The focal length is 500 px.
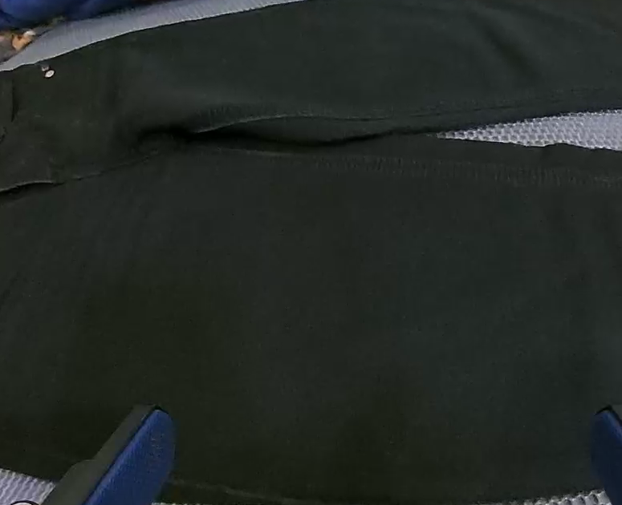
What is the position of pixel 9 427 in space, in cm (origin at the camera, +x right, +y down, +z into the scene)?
(-16.9, 9.2, 22.2)

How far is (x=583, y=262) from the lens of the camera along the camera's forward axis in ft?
0.72

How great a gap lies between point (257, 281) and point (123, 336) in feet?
0.25

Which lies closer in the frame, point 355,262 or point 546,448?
point 546,448

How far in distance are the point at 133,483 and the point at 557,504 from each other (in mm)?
160

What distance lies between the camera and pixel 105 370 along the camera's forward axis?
234 mm

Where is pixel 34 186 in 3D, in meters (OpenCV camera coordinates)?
(-0.207, -0.049, 0.325)

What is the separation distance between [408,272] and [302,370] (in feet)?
0.23

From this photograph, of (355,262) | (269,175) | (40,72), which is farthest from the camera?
(40,72)

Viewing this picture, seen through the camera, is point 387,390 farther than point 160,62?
No

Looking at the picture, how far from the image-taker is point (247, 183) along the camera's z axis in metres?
0.29

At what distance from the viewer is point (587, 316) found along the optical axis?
0.668ft

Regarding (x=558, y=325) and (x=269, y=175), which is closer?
(x=558, y=325)

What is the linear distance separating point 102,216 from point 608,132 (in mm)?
331

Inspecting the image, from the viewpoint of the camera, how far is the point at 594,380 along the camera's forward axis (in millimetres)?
186

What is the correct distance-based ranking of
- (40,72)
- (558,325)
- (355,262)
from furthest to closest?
(40,72)
(355,262)
(558,325)

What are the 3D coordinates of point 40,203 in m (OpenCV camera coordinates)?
(-0.193, -0.035, 0.313)

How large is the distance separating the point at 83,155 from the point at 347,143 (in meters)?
0.19

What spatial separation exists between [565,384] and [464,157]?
14.4cm

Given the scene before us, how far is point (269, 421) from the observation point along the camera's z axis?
20.7cm

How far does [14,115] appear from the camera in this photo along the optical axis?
38.7 cm

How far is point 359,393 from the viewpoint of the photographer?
0.21 metres

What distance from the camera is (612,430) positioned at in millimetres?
88
